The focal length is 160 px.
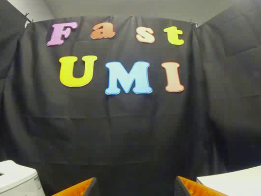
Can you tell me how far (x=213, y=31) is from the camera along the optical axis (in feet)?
4.10

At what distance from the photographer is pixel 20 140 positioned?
1.04 m

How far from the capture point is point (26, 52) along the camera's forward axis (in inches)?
49.60

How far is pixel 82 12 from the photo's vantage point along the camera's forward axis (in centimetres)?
277.0

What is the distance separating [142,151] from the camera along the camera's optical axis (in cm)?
109.9

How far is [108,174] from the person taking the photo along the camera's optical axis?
1.03 m

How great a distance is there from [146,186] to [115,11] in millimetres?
3239

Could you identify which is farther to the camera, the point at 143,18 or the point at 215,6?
the point at 215,6

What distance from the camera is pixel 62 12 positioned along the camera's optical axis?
106.64 inches

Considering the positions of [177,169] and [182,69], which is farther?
[182,69]

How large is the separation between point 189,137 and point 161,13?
2658 millimetres

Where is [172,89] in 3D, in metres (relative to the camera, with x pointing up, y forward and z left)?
(0.079, 1.258, -0.342)

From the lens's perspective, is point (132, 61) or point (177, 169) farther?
point (132, 61)

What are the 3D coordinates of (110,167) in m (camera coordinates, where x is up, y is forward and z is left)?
(-0.570, 1.047, 0.149)

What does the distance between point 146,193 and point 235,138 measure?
0.80 m

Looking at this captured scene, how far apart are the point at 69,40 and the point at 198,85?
4.187 ft

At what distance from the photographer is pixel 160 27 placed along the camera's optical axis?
151.1 centimetres

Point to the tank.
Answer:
(0,187)
